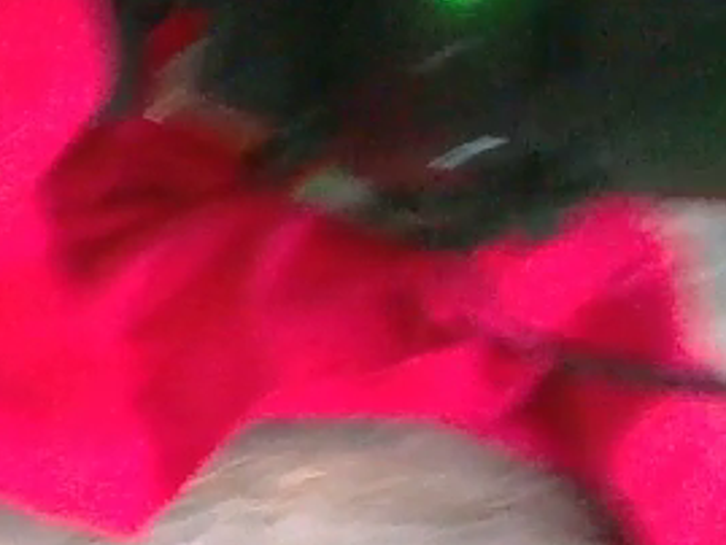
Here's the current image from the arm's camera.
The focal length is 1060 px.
> Is the spot at pixel [298, 182] further away from the camera than the spot at pixel [616, 155]? Answer in JSON.
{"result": true}
> Hey, which is nearer the camera, the spot at pixel [20, 535] or the spot at pixel [214, 14]? Answer in JSON.
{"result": "spot at pixel [214, 14]"}
> Range to the spot at pixel [195, 424] (metres)? Answer in JSON.
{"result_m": 0.242}
> What's the z-distance of the spot at pixel [703, 198] from the camera (metres)? Answer in JSON.
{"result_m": 0.168}
> Please report the distance between the lens and the spot at pixel [147, 249]. Measure in metres. Answer in JSON.
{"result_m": 0.251}
> how far the spot at pixel [298, 182] from the spot at pixel [703, 198]
Measure in metres. Answer in JSON.
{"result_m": 0.080}
